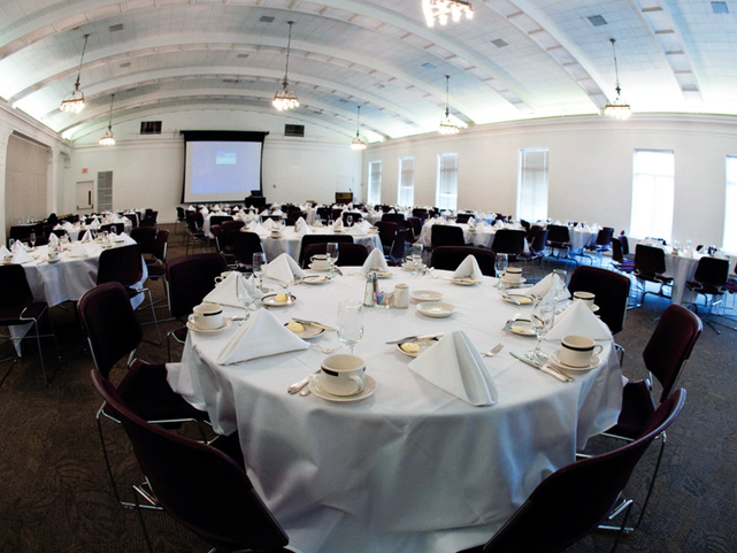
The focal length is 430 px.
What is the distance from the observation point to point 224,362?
1624mm

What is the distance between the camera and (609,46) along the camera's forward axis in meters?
8.88

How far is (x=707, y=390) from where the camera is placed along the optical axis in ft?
12.1

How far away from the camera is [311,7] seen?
9.36 meters

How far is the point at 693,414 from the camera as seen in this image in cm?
327

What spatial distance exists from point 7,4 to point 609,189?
13766 millimetres

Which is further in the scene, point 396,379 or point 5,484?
point 5,484

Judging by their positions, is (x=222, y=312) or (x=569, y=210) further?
(x=569, y=210)

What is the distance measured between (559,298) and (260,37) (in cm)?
1179

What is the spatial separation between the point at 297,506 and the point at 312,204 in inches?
667

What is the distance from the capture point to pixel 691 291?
6064 mm

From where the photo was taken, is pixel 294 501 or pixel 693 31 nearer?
pixel 294 501

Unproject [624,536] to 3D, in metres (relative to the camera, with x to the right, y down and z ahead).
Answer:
(1.27, 1.28, 2.09)

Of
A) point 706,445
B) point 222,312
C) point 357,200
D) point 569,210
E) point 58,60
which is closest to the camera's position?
point 222,312

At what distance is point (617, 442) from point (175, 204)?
20731 mm

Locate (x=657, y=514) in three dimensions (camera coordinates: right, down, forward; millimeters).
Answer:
(1524, 1257, 2235)

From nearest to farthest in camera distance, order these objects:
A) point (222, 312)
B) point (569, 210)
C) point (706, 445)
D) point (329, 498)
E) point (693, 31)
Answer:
point (329, 498), point (222, 312), point (706, 445), point (693, 31), point (569, 210)

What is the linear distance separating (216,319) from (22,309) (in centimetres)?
309

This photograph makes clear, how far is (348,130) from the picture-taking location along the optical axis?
71.7ft

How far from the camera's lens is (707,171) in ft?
32.4

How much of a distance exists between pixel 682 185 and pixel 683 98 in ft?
6.60

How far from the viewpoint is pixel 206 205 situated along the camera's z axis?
19.9m

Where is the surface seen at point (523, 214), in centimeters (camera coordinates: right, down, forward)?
(526, -210, 1439)
